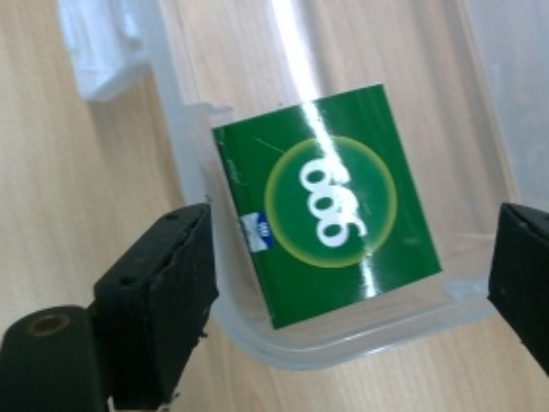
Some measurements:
What's the z-distance of pixel 135,364 from the camera in meters? -> 0.071 m, roughly.
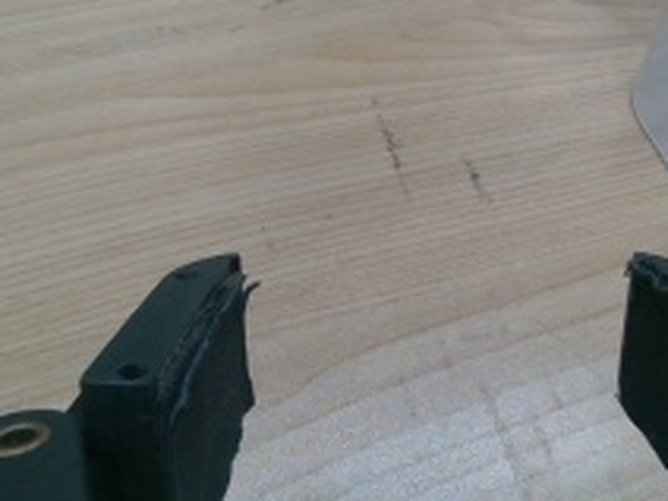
What's the z-distance of pixel 609,471 from the camera in meters? -> 0.158 m, roughly.
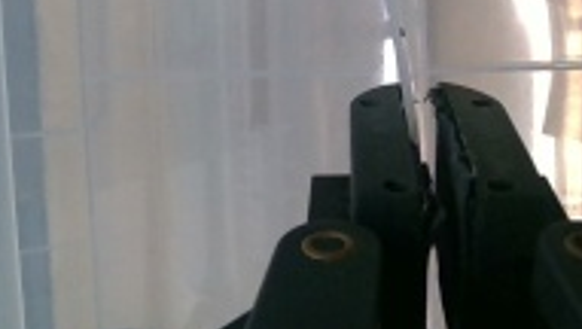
What's the z-distance of pixel 562,105 from the camera in meters? -> 0.256 m, roughly.
